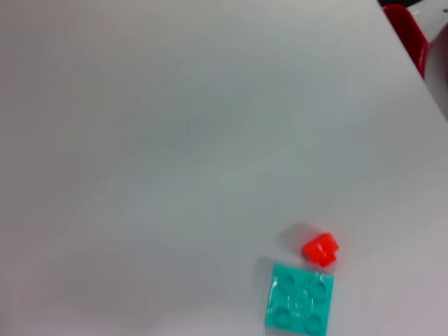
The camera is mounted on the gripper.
[request] Please report the distance between the lens and the teal block @ <301, 305>. Reply in plain English.
[reply] About 21.5 cm from the camera.
[request] Judging by the image, how wide do you think the red block @ <320, 248> is? Reply in plain English.
[reply] 1.7 cm, roughly.
